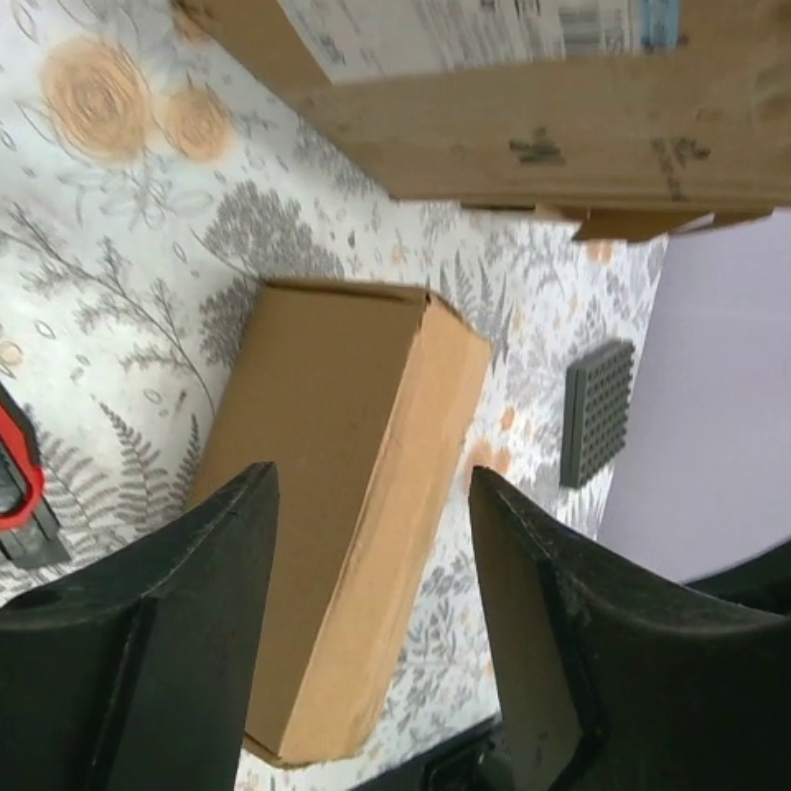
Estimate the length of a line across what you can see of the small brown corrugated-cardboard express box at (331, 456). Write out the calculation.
Physical size ~ 17.2 cm
Edges: (247, 728), (384, 286)
Size in pixels = sqrt((384 - 247)**2 + (728 - 286)**2) = 463 px
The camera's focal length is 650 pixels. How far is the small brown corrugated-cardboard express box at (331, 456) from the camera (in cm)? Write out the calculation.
Depth = focal length * physical size / size in pixels = 650 * 17.2 / 463 = 24.1 cm
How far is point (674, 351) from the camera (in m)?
0.835
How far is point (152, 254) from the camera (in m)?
0.252
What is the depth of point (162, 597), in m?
0.074
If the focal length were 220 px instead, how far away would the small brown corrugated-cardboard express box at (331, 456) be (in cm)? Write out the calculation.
Depth = focal length * physical size / size in pixels = 220 * 17.2 / 463 = 8.2 cm
